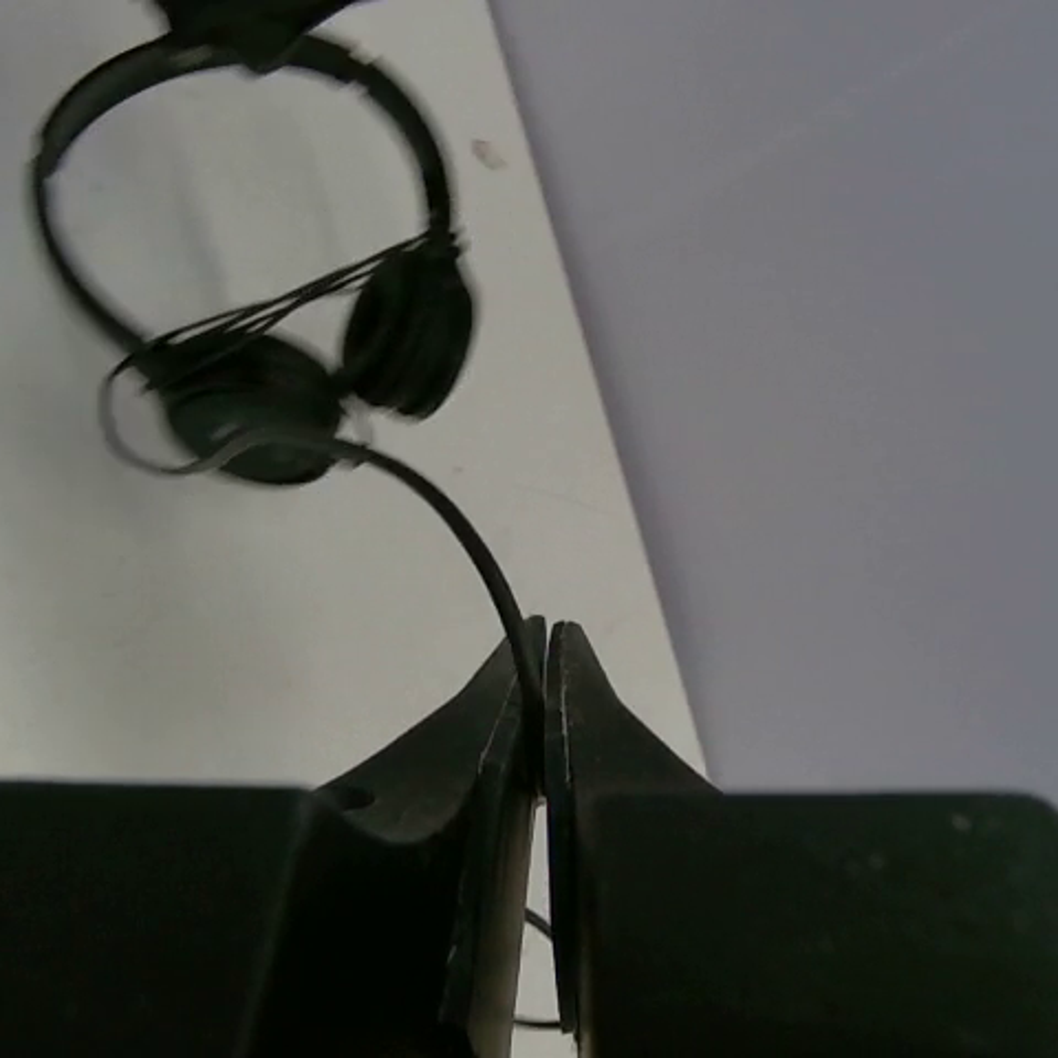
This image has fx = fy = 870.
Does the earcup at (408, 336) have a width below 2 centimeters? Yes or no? no
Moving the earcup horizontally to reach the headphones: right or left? left
